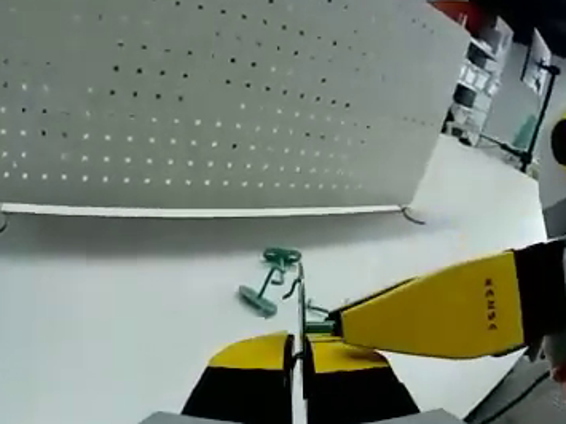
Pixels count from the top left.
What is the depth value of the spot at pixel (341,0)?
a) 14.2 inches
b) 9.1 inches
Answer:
a
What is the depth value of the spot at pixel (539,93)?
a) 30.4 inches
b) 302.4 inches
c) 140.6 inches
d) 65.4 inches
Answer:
d
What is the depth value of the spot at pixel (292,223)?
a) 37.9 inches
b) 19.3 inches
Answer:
b
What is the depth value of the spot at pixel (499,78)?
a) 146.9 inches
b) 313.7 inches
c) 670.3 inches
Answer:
a
